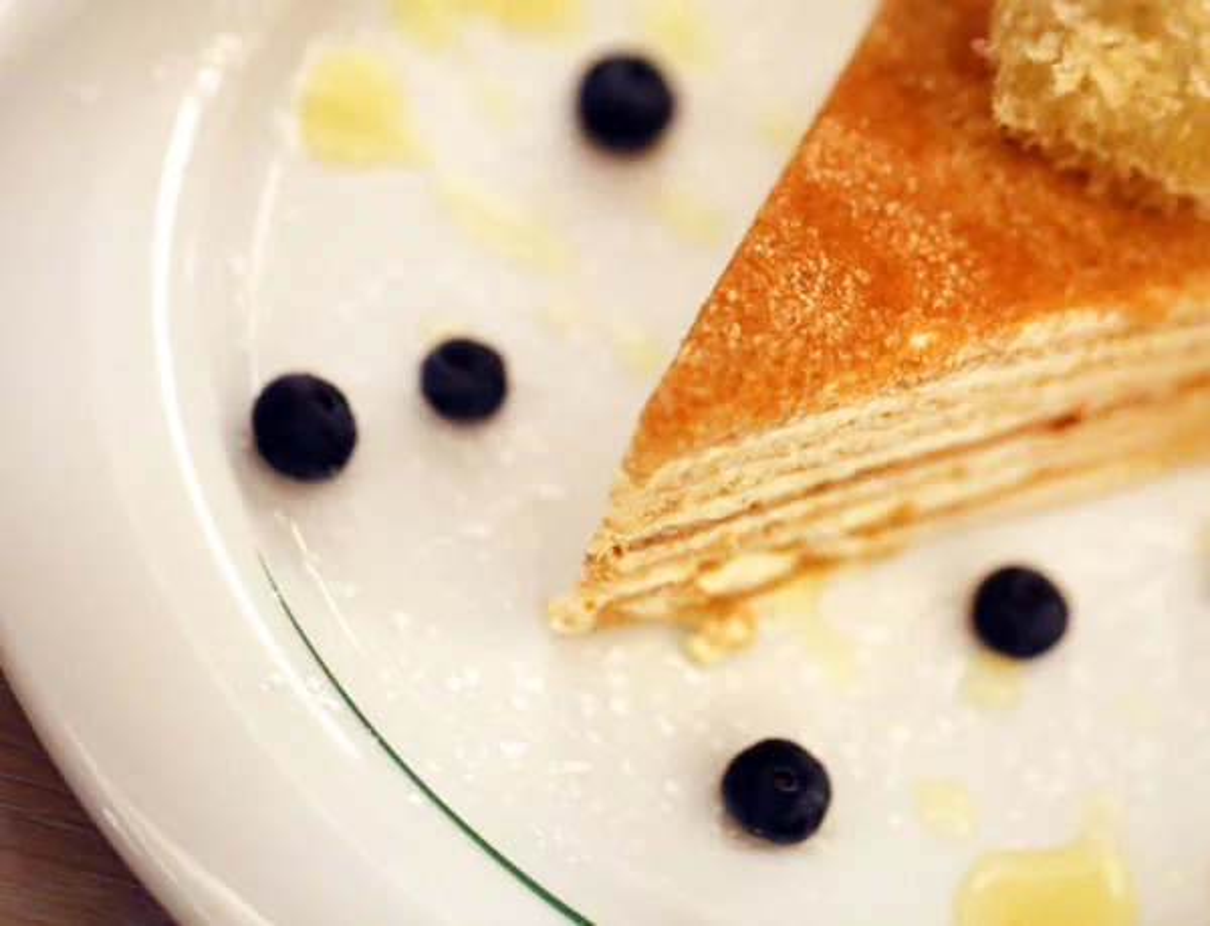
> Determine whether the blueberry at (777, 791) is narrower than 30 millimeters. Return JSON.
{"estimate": true}
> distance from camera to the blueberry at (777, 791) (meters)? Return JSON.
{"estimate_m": 0.264}
